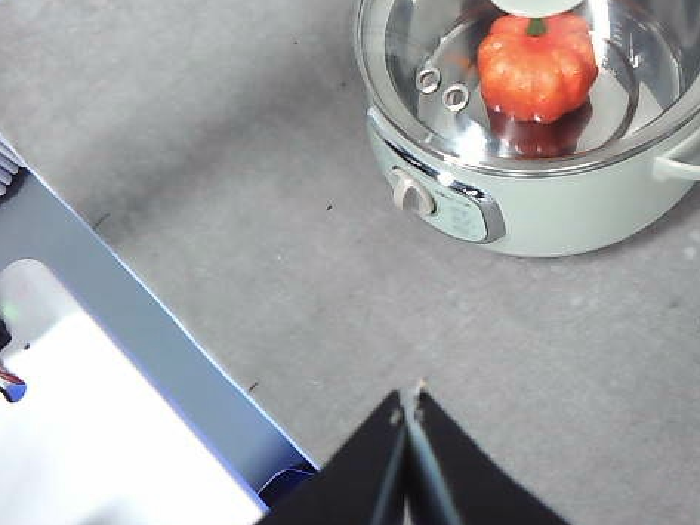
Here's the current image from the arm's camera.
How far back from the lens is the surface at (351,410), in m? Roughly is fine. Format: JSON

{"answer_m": 0.49}

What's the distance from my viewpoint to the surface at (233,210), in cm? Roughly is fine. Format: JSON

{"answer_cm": 58}

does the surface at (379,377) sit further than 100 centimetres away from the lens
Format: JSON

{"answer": false}

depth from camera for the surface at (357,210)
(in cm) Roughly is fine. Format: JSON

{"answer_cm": 55}

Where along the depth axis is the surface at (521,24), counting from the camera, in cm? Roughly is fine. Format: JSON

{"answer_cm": 45}

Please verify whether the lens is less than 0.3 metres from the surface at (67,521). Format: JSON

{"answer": false}

